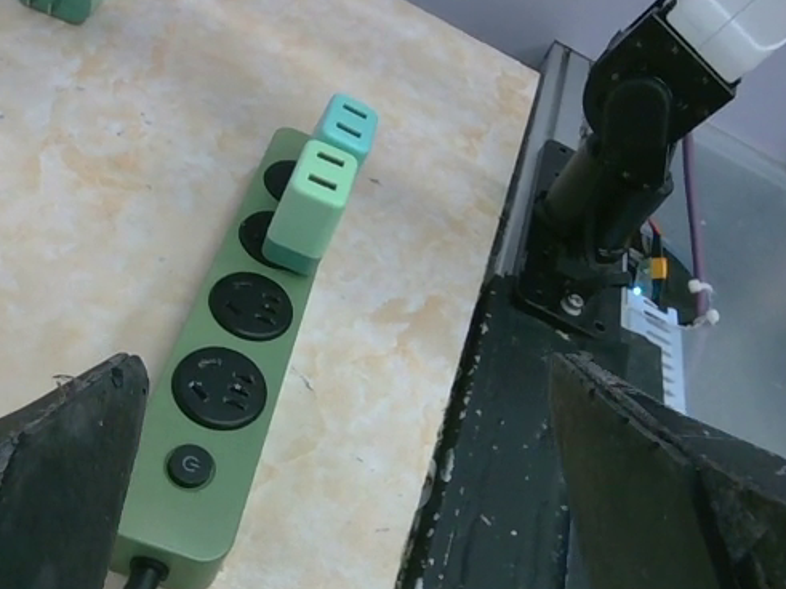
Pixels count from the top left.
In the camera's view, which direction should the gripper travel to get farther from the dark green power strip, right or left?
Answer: Right.
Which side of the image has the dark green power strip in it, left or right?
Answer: Left.
